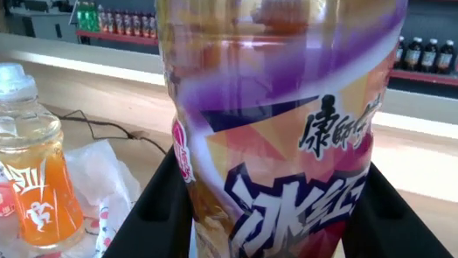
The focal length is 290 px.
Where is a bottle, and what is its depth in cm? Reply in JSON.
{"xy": [24, 127], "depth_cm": 29.1}
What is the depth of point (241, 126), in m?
0.064
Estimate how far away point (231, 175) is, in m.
0.072
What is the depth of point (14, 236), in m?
0.369
